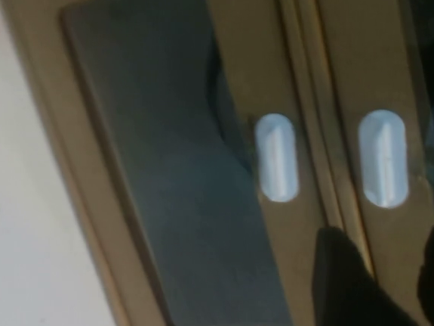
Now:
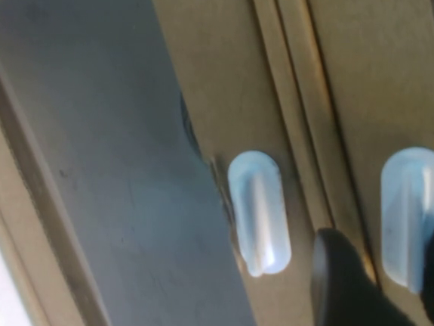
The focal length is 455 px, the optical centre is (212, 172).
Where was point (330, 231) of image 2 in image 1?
on the gripper
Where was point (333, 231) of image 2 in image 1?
on the gripper
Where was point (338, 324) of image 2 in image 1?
on the gripper
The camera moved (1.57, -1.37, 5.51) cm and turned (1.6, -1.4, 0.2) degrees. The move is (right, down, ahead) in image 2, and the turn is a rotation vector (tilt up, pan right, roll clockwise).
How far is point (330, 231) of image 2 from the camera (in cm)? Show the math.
Match in image 1: it moves with the camera, so can't triangulate
Depth ≈ 11.0 cm
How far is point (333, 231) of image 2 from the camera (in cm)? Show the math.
Match in image 1: it moves with the camera, so can't triangulate
Depth ≈ 11.1 cm
